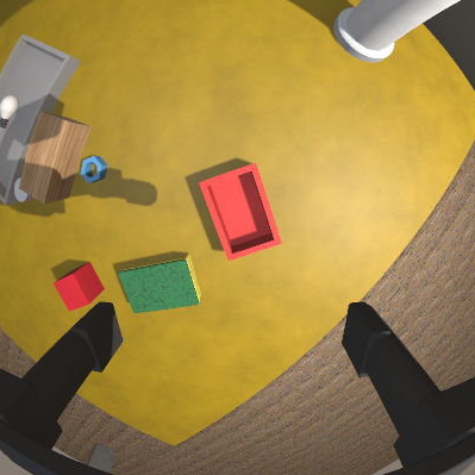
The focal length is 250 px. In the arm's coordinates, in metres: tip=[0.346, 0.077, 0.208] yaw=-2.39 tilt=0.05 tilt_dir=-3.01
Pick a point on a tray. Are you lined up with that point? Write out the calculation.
Tray: at (241, 212)
Spot straight below the gripper: (234, 222)
Error right in the image ≈ 0.008 m
Error up in the image ≈ 0.013 m
Image right, in the arm's axes = (cos(yaw), sin(yaw)) = (cos(-2.39), sin(-2.39)) = (-0.731, -0.683)
Image up, in the arm's axes = (-sin(yaw), cos(yaw)) = (0.683, -0.731)
Move = error right * image right + error up * image up = 0.008 * (-0.731, -0.683) + 0.013 * (0.683, -0.731) = (0.003, -0.015) m
New position = tip + move = (0.346, 0.077) + (0.003, -0.015) = (0.349, 0.062) m
Distance to move = sqrt(0.003^2 + (-0.015)^2) = 0.015 m
Lined up (within 0.02 m)? 0.015 < 0.02, so yes
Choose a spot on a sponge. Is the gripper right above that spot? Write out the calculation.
Sponge: at (161, 283)
Spot straight below the gripper: (234, 222)
Error right in the image ≈ -0.098 m
Error up in the image ≈ -0.071 m
Image right, in the arm's axes = (cos(yaw), sin(yaw)) = (cos(-2.39), sin(-2.39)) = (-0.731, -0.683)
Image up, in the arm's axes = (-sin(yaw), cos(yaw)) = (0.683, -0.731)
Move = error right * image right + error up * image up = -0.098 * (-0.731, -0.683) + (-0.071) * (0.683, -0.731) = (0.023, 0.119) m
New position = tip + move = (0.346, 0.077) + (0.023, 0.119) = (0.369, 0.196) m
Distance to move = sqrt(0.023^2 + 0.119^2) = 0.121 m
Lined up (within 0.02 m)? 0.121 >= 0.02, so no
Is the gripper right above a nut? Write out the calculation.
Nut: at (88, 169)
Spot straight below the gripper: (234, 222)
Error right in the image ≈ -0.197 m
Error up in the image ≈ 0.084 m
Image right, in the arm's axes = (cos(yaw), sin(yaw)) = (cos(-2.39), sin(-2.39)) = (-0.731, -0.683)
Image up, in the arm's axes = (-sin(yaw), cos(yaw)) = (0.683, -0.731)
Move = error right * image right + error up * image up = -0.197 * (-0.731, -0.683) + 0.084 * (0.683, -0.731) = (0.201, 0.073) m
New position = tip + move = (0.346, 0.077) + (0.201, 0.073) = (0.547, 0.150) m
Distance to move = sqrt(0.201^2 + 0.073^2) = 0.214 m
Lined up (within 0.02 m)? 0.214 >= 0.02, so no
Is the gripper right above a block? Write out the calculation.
Block: at (52, 157)
Spot straight below the gripper: (234, 222)
Error right in the image ≈ -0.221 m
Error up in the image ≈ 0.104 m
Image right, in the arm's axes = (cos(yaw), sin(yaw)) = (cos(-2.39), sin(-2.39)) = (-0.731, -0.683)
Image up, in the arm's axes = (-sin(yaw), cos(yaw)) = (0.683, -0.731)
Move = error right * image right + error up * image up = -0.221 * (-0.731, -0.683) + 0.104 * (0.683, -0.731) = (0.233, 0.075) m
New position = tip + move = (0.346, 0.077) + (0.233, 0.075) = (0.579, 0.152) m
Distance to move = sqrt(0.233^2 + 0.075^2) = 0.245 m
Lined up (within 0.02 m)? 0.245 >= 0.02, so no
